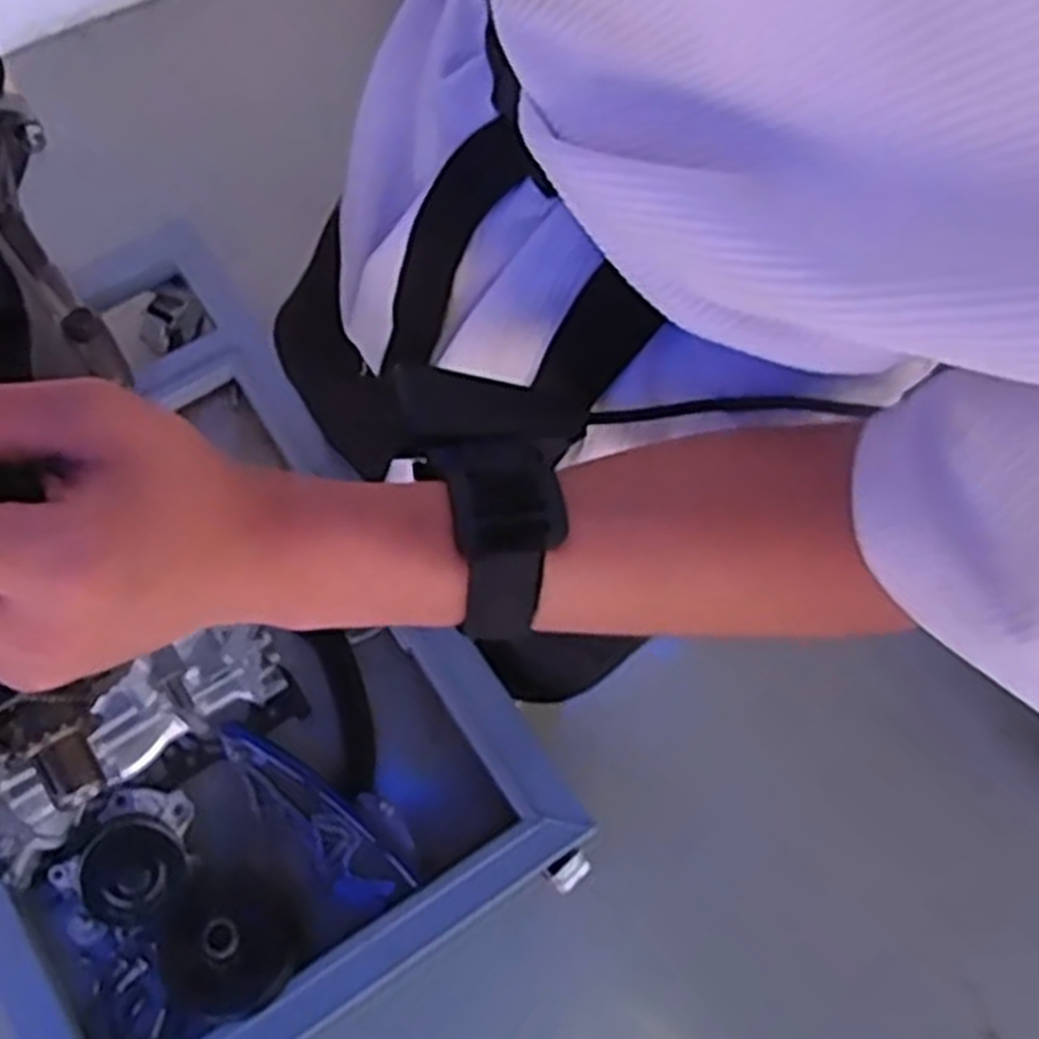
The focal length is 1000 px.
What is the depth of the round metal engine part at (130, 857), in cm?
104.1
